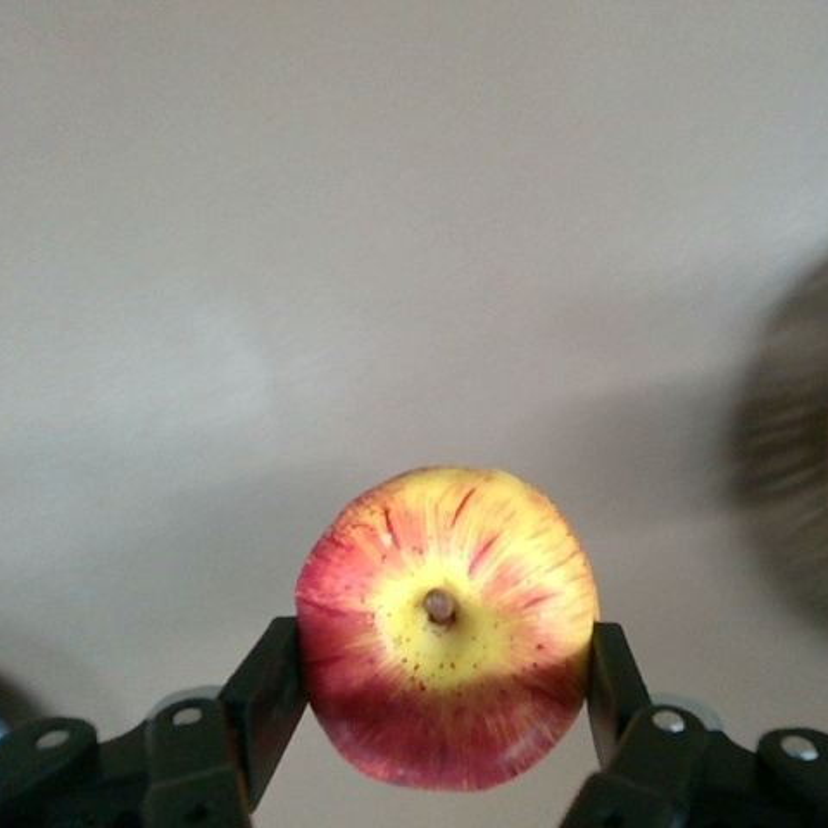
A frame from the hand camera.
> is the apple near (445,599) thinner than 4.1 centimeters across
nope
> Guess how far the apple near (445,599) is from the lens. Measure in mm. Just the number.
139
